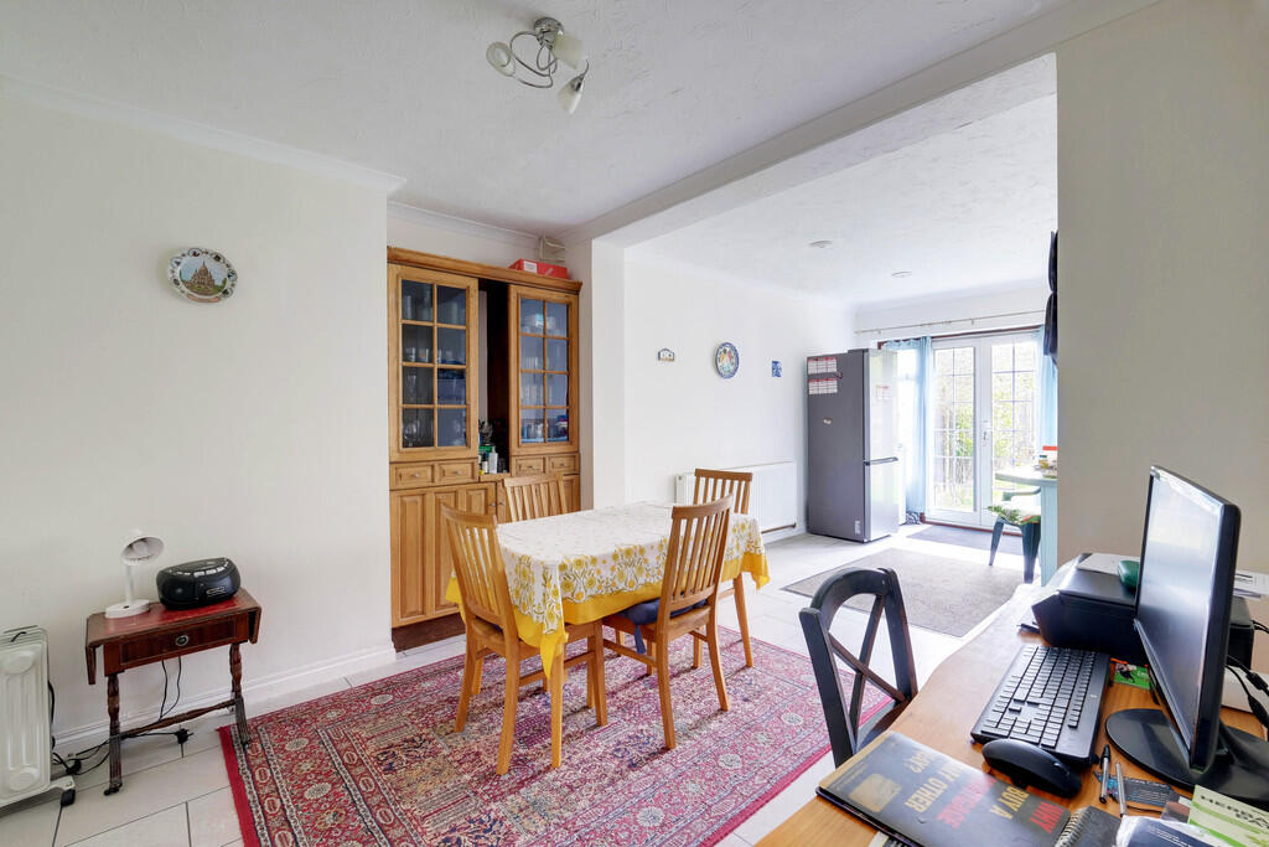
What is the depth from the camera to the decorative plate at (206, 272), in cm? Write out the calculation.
Opposite edges: (167, 275), (237, 276)
Physical size across the view ≈ 28.9 cm
Size in the image = √((237 - 167)² + (276 - 275)²) = 70 px
Focal length ≈ 530 px
Distance from the camera = focal length · physical size / size in the image = 530 · 28.9 / 70 = 218.8 cm
